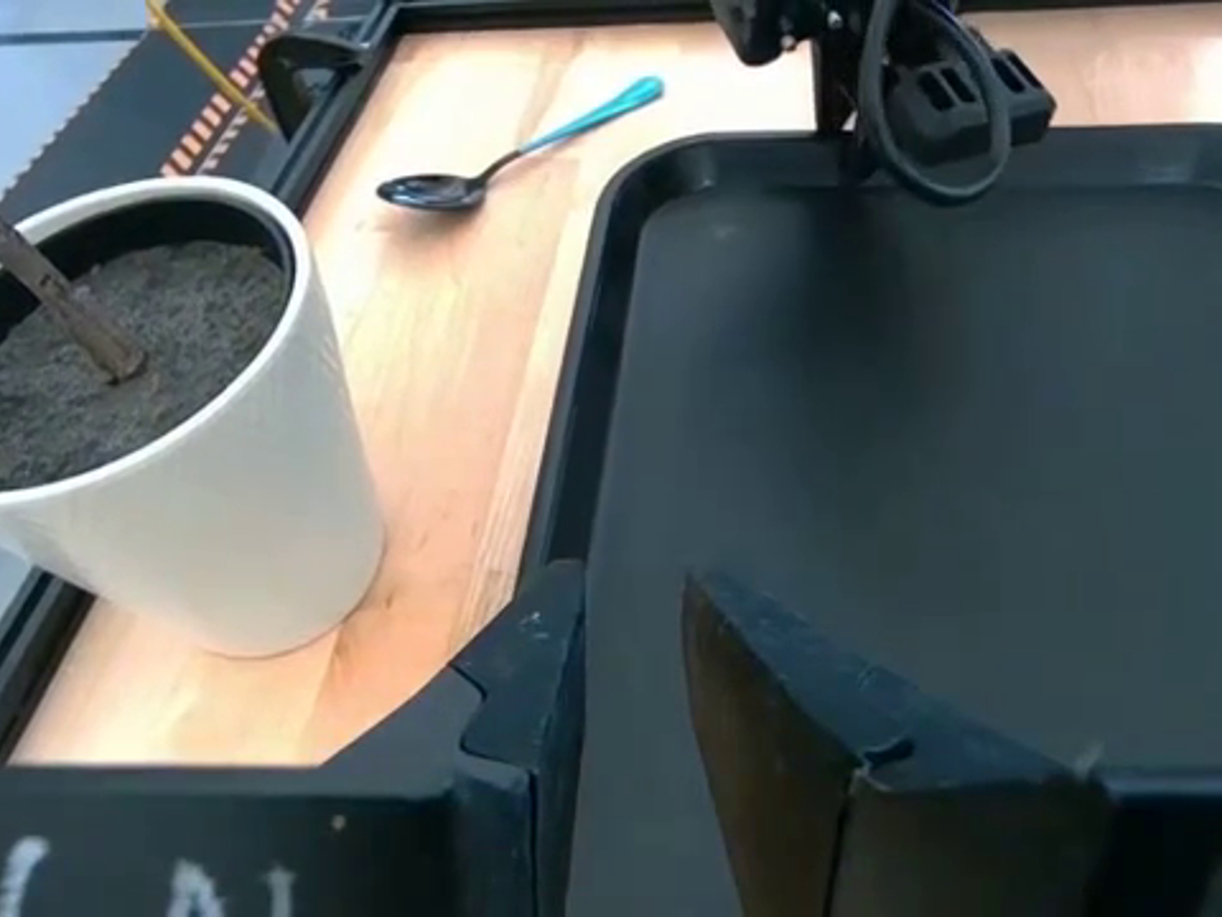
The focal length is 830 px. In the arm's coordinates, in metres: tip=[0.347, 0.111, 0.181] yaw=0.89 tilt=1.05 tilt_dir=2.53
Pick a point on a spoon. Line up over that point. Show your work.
Spoon: pixel (431, 192)
Going straight down, the gripper lands at: (676, 914)
Error right in the picture: about -0.099 m
Error up in the picture: about 0.353 m
Picture right, in the arm's axes = (cos(yaw), sin(yaw)) = (cos(0.89), sin(0.89)) = (0.629, 0.777)
Picture up, in the arm's axes = (-sin(yaw), cos(yaw)) = (-0.777, 0.629)
Move = error right * picture right + error up * picture up = -0.099 * (0.629, 0.777) + 0.353 * (-0.777, 0.629) = (-0.337, 0.145) m
Target = tip + move = (0.347, 0.111) + (-0.337, 0.145) = (0.010, 0.256) m
Distance to move = sqrt((-0.337)^2 + 0.145^2) = 0.367 m
Lined up before moving (within 0.02 m)? 0.367 >= 0.02, so no
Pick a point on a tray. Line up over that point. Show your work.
Tray: pixel (978, 419)
Going straight down, the gripper lands at: (676, 914)
Error right in the picture: about 0.141 m
Error up in the picture: about 0.176 m
Picture right, in the arm's axes = (cos(yaw), sin(yaw)) = (cos(0.89), sin(0.89)) = (0.629, 0.777)
Picture up, in the arm's axes = (-sin(yaw), cos(yaw)) = (-0.777, 0.629)
Move = error right * picture right + error up * picture up = 0.141 * (0.629, 0.777) + 0.176 * (-0.777, 0.629) = (-0.048, 0.220) m
Target = tip + move = (0.347, 0.111) + (-0.048, 0.220) = (0.299, 0.331) m
Distance to move = sqrt((-0.048)^2 + 0.220^2) = 0.225 m
Lined up before moving (within 0.02 m)? 0.225 >= 0.02, so no
